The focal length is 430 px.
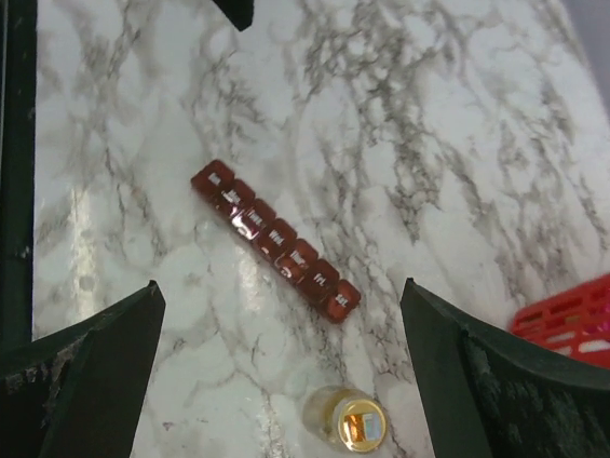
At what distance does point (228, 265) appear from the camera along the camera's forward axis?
414 mm

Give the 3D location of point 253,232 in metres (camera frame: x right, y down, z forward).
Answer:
(-0.050, 0.004, 0.406)

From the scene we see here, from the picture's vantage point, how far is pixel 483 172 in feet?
1.686

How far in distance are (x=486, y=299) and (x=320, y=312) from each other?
19.1 centimetres

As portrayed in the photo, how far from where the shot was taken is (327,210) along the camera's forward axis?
0.455 meters

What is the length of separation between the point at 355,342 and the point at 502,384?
0.351 m

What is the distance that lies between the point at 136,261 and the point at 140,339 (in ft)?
0.955

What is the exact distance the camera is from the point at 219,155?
0.449 m

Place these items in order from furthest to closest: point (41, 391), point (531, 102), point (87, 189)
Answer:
point (531, 102), point (87, 189), point (41, 391)

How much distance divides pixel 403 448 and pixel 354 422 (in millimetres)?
129

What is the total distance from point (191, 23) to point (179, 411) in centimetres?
41.8

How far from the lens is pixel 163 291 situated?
0.394m

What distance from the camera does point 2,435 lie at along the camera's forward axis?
0.223 ft

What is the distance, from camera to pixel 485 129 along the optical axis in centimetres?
53.5

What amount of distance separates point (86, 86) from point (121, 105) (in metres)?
0.041

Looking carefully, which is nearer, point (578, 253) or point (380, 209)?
point (380, 209)

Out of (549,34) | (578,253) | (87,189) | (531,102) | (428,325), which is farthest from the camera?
(549,34)

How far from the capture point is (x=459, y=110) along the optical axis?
21.06 inches

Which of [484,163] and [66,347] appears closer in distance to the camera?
[66,347]

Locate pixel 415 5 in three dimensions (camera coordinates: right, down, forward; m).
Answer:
(0.147, -0.298, 0.575)

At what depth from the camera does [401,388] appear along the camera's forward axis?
0.412 metres

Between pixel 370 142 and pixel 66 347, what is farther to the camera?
pixel 370 142

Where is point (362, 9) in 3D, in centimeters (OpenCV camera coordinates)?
(7.4, -28.3, 55.2)
